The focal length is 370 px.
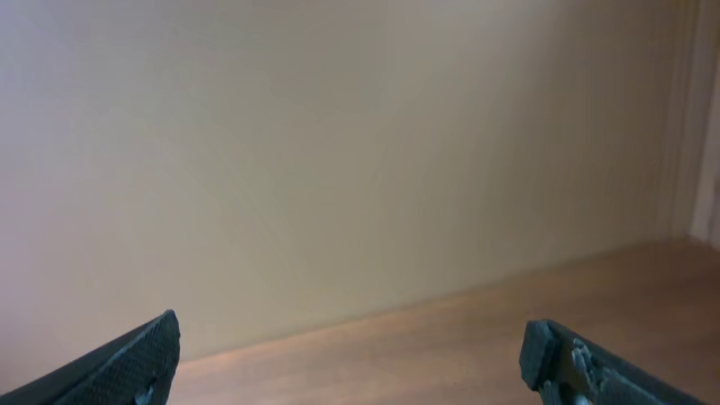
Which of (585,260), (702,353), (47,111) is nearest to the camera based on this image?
(702,353)

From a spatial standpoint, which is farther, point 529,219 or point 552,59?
point 529,219

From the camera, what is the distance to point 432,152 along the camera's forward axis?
0.59m

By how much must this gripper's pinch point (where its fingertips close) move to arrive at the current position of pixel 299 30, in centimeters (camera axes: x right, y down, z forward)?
(-7.8, -27.2, 40.9)

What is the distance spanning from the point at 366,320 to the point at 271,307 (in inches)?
7.47

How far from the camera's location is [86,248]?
2.134 feet

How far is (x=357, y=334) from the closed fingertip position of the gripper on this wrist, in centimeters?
64.3

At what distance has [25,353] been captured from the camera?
29.79 inches

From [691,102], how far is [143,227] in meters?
0.92

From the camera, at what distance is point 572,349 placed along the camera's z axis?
78 millimetres

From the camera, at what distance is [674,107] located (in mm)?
568

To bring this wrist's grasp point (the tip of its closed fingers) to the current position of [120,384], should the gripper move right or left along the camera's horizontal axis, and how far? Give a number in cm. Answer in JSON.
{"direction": "left", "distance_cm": 4.7}

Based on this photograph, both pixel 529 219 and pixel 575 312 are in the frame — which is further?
pixel 529 219

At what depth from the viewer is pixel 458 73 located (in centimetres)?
53.6

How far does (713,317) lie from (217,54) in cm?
80.6

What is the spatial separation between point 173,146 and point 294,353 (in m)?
0.44

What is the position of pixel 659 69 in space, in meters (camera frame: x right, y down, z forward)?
(0.454, -0.198, 0.541)

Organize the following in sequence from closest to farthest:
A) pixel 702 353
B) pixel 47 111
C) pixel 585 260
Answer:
pixel 702 353 < pixel 47 111 < pixel 585 260

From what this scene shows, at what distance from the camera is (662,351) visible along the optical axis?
0.50 m

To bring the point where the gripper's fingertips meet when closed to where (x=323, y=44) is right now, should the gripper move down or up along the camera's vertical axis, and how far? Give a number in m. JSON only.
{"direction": "up", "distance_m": 0.257}

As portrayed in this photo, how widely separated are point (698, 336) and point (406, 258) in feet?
1.41

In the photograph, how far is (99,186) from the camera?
23.61 inches

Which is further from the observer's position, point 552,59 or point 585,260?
point 585,260

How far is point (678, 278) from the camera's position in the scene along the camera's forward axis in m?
0.59

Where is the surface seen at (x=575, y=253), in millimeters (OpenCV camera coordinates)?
(416, 99, 688)

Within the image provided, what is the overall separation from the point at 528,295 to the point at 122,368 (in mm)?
698

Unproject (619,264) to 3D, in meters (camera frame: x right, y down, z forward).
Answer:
(0.475, 0.114, 0.653)
